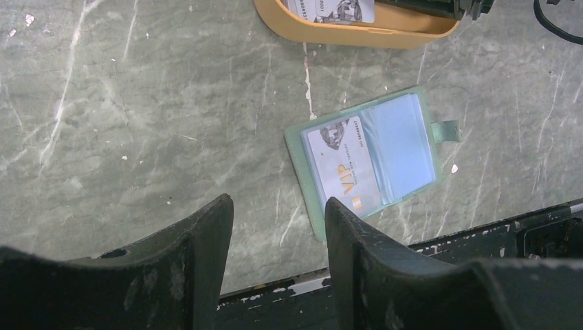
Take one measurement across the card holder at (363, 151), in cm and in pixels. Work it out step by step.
Real size ≈ 10.1 cm
Opposite edges: (361, 104), (394, 203)
Apparent size = sqrt((394 - 361)^2 + (203 - 104)^2) = 104 px
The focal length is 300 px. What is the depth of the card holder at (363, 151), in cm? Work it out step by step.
Distance from the camera = focal length * real size / apparent size = 300 * 10.1 / 104 = 29.1 cm
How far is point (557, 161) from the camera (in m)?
0.40
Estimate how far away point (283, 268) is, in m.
0.26
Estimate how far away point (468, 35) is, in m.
0.33
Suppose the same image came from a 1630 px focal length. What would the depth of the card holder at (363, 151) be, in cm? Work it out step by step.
Distance from the camera = focal length * real size / apparent size = 1630 * 10.1 / 104 = 158.3 cm
